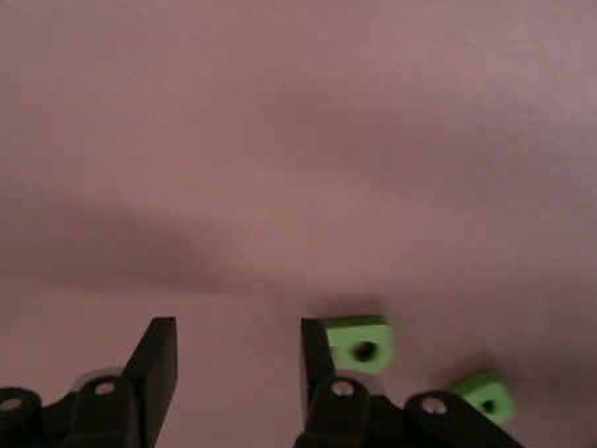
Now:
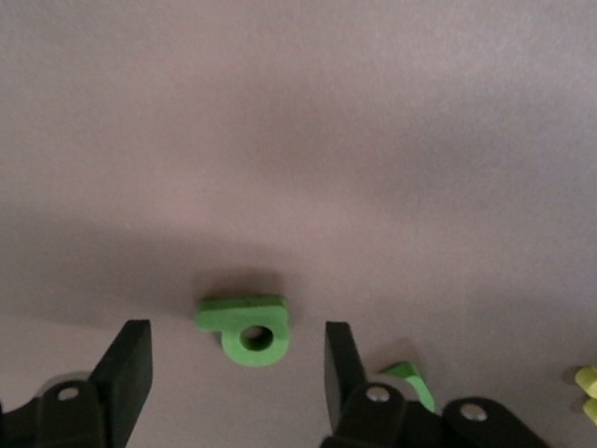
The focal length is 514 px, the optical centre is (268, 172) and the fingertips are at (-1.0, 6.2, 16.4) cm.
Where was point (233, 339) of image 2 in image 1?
[343, 353]
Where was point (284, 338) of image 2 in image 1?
[386, 352]
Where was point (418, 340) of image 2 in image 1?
[496, 351]
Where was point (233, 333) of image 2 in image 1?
[343, 348]
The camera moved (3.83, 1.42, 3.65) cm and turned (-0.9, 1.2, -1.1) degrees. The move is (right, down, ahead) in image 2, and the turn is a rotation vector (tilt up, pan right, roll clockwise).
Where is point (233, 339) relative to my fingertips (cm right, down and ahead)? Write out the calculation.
Match in image 1: (343, 353)
Lens distortion: small
Without the rotation = (343, 353) rotated by (0.9, -1.2, 1.1) degrees = (328, 345)
Disparity in x = 328 - 233 = 95 px
Pixels from centre = 328 - 268 = 60 px
Depth = (focal length · move right - pixels from centre · move ahead) / disparity = (514 · 3.83 - 60 · 3.65) / 95 = (1968.62 - 219) / 95 = 1749.62 / 95 = 18.4 cm
Right of the camera = (x - centre x) · depth / focal length = (233 - 268) · 18.4 / 514 = -1.3 cm
Down from the camera = (y - centre y) · depth / focal length = (339 - 172) · 18.4 / 514 = 6.0 cm
Offset = (right, down, depth) - fingertips = (-1.3, 6.0, 18.4) - (-1.0, 6.2, 16.4) = (-0.3, -0.2, 2.0) cm
Between the fingers? no
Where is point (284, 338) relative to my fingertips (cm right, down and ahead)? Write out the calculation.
Match in image 1: (386, 352)
Lens distortion: small
Without the rotation = (386, 352) rotated by (0.9, -1.2, 1.1) degrees = (371, 344)
Disparity in x = 371 - 284 = 87 px
Pixels from centre = 371 - 268 = 103 px
Depth = (focal length · move right - pixels from centre · move ahead) / disparity = (514 · 3.83 - 103 · 3.65) / 87 = (1968.62 - 375.95) / 87 = 1592.67 / 87 = 18.3 cm
Right of the camera = (x - centre x) · depth / focal length = (284 - 268) · 18.3 / 514 = 0.6 cm
Down from the camera = (y - centre y) · depth / focal length = (338 - 172) · 18.3 / 514 = 5.9 cm
Offset = (right, down, depth) - fingertips = (0.6, 5.9, 18.3) - (-1.0, 6.2, 16.4) = (1.6, -0.3, 1.9) cm
Between the fingers? no
